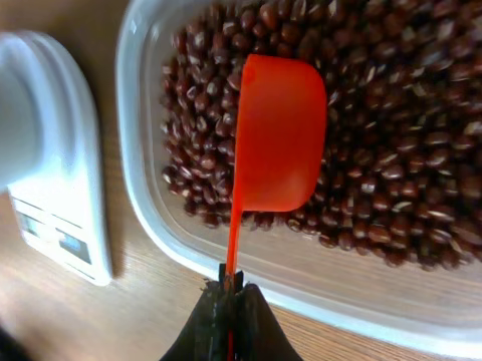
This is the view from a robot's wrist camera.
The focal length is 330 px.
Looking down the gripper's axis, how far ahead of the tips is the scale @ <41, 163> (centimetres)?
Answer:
18.0cm
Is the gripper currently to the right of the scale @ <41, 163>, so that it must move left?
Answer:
yes
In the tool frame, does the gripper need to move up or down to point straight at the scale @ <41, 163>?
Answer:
down
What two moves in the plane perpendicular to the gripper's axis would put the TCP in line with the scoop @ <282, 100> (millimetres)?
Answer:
right: 13mm; up: 52mm
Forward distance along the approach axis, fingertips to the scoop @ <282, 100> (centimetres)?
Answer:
2.8cm
